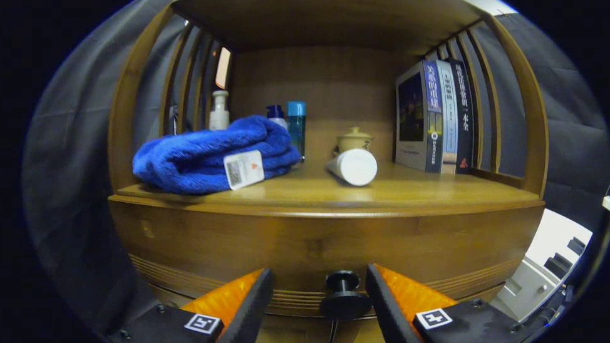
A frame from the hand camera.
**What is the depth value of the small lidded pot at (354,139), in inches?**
16.3 in

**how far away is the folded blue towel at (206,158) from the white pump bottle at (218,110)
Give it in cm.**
30.2 cm

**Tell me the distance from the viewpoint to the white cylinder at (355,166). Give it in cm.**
20.6 cm

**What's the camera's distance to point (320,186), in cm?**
21.3 cm

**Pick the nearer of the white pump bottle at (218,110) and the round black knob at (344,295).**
the round black knob

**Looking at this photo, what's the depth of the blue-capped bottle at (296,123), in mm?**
422 mm

